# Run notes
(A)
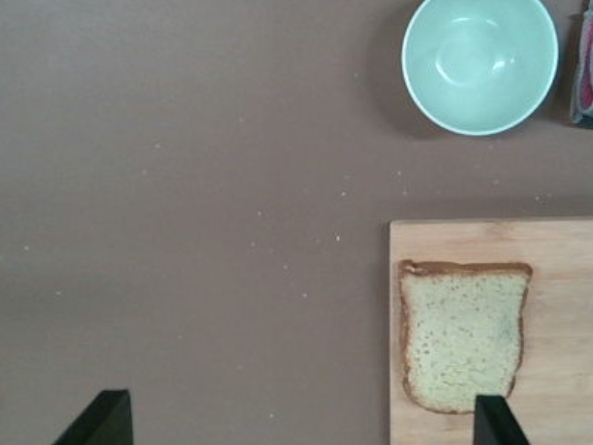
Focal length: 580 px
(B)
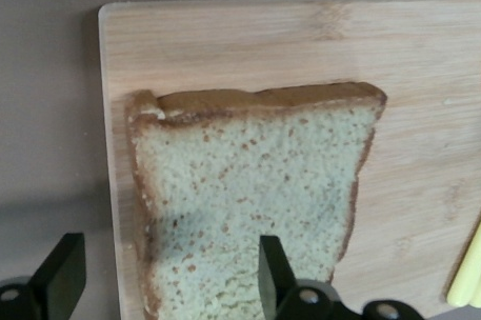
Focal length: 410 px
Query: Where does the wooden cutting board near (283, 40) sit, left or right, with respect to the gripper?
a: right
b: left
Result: a
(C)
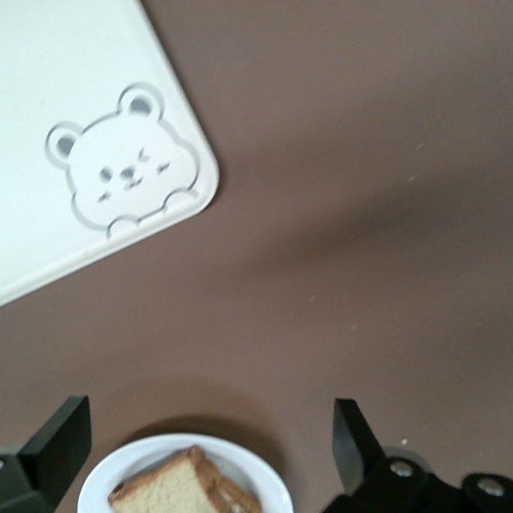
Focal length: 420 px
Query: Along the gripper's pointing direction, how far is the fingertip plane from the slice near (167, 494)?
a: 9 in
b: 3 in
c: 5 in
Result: a
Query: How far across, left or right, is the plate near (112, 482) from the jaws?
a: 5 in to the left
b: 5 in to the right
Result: a
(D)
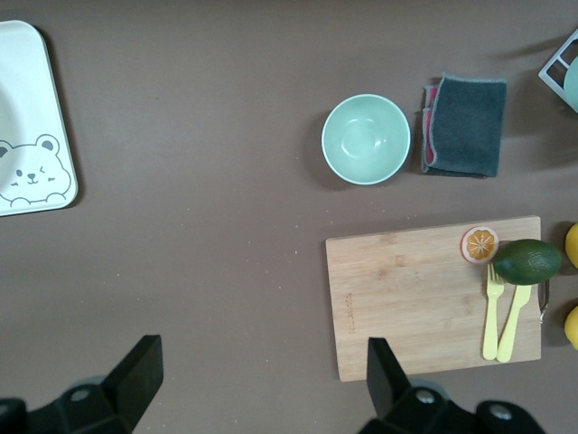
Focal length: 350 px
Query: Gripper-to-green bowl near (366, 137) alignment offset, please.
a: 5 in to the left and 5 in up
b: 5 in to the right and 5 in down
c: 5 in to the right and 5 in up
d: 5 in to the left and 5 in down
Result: c
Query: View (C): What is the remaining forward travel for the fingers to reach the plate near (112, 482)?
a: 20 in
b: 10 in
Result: b
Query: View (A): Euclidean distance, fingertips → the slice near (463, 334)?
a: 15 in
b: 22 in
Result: a
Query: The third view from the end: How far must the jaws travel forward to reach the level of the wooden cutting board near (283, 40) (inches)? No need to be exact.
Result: 1 in
